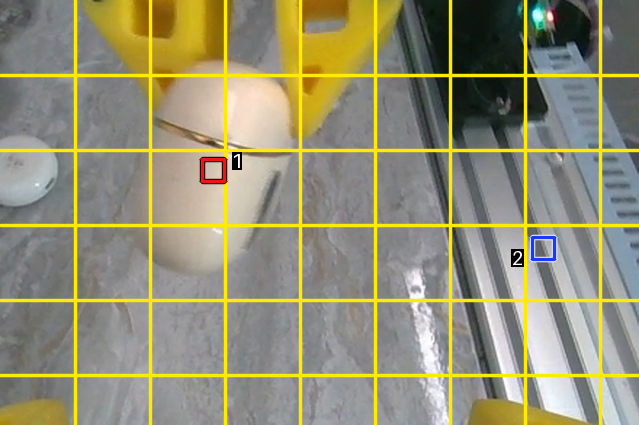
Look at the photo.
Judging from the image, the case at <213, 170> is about 42 millimetres long.
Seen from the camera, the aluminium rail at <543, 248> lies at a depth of 351 millimetres.
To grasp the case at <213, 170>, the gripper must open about 28 millimetres.
